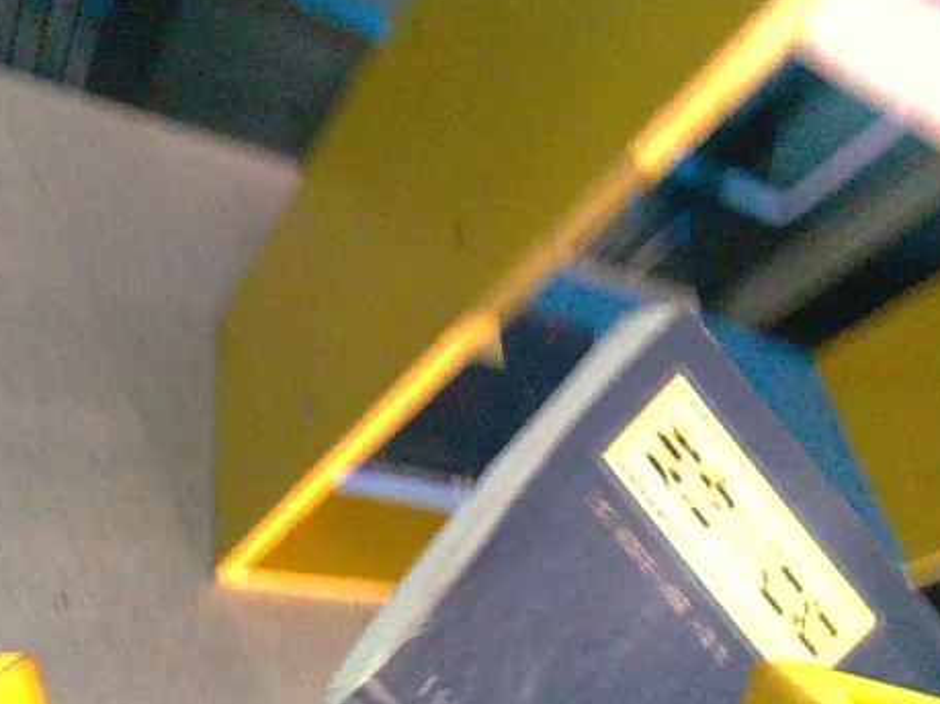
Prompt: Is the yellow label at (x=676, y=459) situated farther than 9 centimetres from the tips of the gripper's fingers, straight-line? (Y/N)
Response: Y

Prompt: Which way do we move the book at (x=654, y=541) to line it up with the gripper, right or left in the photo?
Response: left

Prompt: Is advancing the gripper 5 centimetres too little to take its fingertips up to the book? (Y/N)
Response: Y

